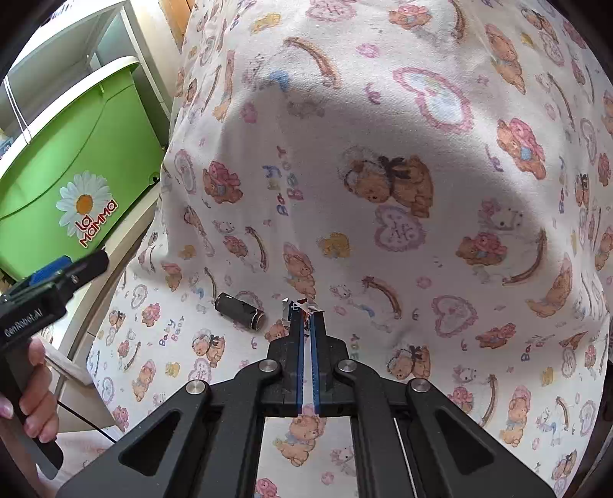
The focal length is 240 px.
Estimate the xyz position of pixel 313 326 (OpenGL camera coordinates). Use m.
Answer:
(0.003, -0.033, -0.109)

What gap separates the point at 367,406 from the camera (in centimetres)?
5.7

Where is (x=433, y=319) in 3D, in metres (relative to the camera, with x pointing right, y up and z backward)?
(0.082, -0.040, -0.132)

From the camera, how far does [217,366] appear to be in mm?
171

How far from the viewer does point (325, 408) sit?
65mm

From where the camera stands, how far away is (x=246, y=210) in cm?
14.1

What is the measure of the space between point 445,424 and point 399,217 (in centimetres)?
8.2

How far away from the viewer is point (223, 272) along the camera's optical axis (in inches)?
8.13

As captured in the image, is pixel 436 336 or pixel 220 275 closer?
pixel 436 336

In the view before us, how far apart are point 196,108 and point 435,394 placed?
20.7 cm

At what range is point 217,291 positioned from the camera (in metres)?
0.214

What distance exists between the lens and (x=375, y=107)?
2.61 inches

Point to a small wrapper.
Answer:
[301, 304]

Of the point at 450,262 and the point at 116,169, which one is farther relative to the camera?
the point at 116,169

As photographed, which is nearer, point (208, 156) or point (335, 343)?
point (335, 343)

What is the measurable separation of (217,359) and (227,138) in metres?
0.166

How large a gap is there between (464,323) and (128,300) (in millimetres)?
354

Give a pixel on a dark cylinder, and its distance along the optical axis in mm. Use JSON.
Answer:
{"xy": [240, 311], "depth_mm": 187}

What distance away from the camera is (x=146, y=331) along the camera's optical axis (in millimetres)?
207

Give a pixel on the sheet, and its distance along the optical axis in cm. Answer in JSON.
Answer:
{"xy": [383, 134], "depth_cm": 7.1}
